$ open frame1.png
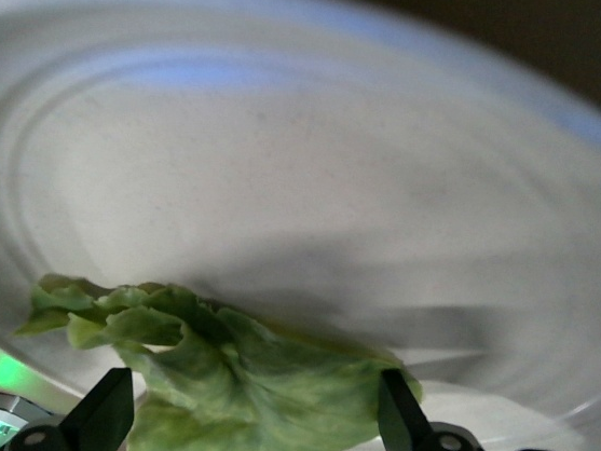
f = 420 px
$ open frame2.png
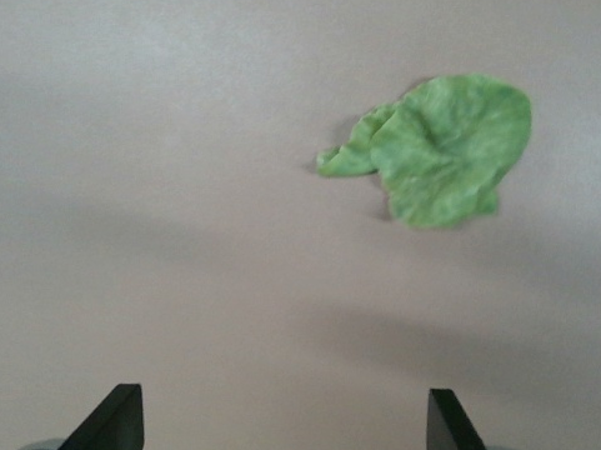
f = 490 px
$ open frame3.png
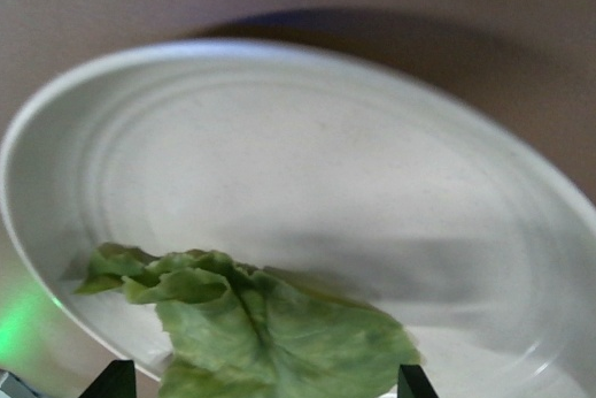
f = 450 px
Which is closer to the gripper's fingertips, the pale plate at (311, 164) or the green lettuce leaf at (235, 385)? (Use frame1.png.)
The green lettuce leaf is nearer.
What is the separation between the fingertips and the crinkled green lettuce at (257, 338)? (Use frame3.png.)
About 19 mm from the crinkled green lettuce at (257, 338).
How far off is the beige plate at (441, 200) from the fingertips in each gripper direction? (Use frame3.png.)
Head 49 mm to the right, 70 mm up and 40 mm back.
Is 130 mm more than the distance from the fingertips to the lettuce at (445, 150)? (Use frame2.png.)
no
